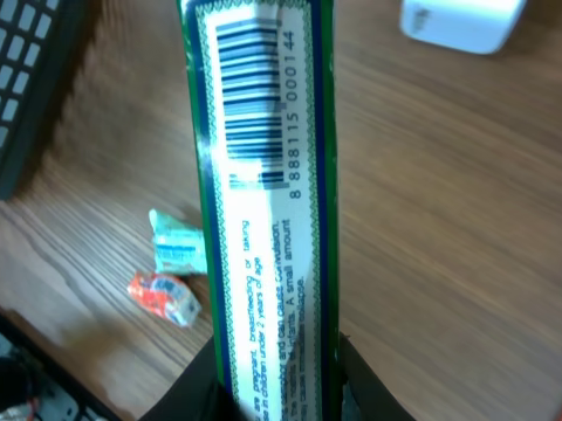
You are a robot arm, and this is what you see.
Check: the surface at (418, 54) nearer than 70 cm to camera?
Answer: Yep.
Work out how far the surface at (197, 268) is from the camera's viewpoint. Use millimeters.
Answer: It's 397 mm away.
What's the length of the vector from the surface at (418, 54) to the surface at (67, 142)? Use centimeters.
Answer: approx 43.8 cm
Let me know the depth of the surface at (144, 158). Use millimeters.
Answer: Roughly 459 mm.
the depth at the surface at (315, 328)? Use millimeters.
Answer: I'd estimate 65 mm.
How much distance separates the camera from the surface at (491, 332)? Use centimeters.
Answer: Its depth is about 35.0 cm.
